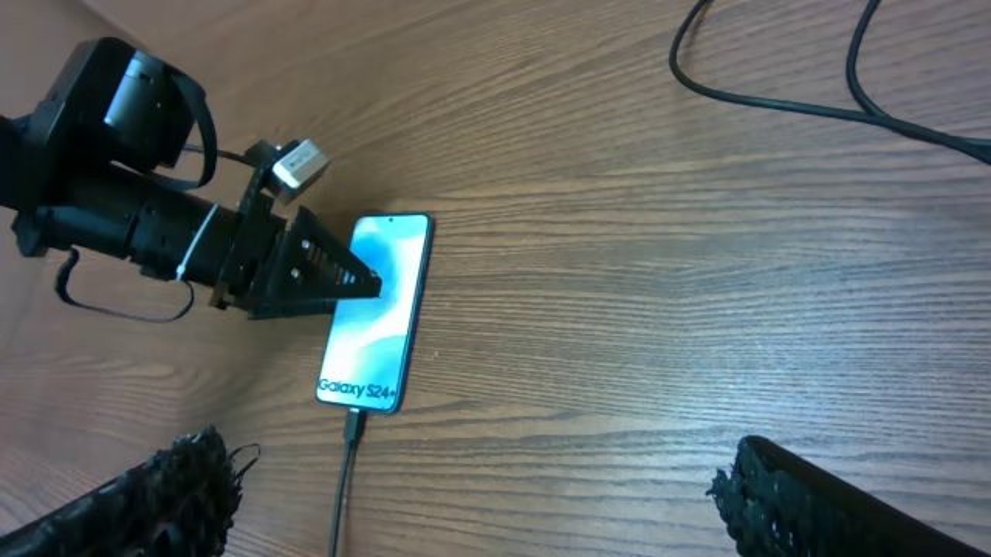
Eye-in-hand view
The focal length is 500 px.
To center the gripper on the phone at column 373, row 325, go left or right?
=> left
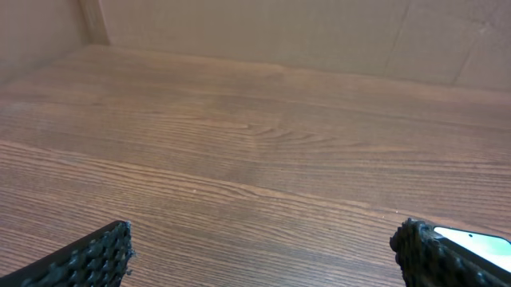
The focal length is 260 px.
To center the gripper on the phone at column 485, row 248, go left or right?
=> right
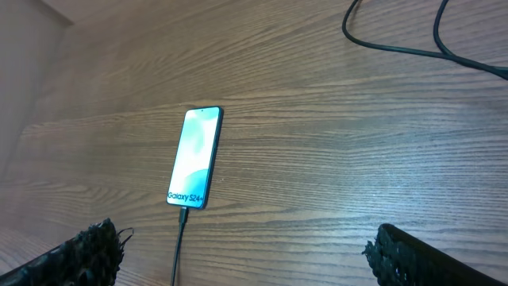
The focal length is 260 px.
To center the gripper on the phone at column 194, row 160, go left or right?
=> left
